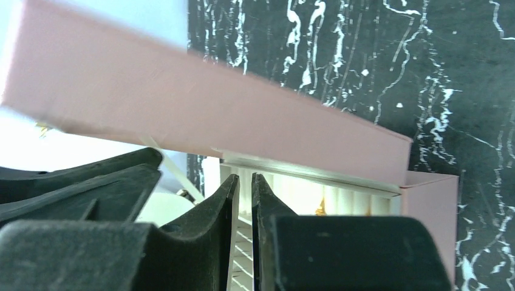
tool tip to the box lid @ <101, 82>:
3.8 in
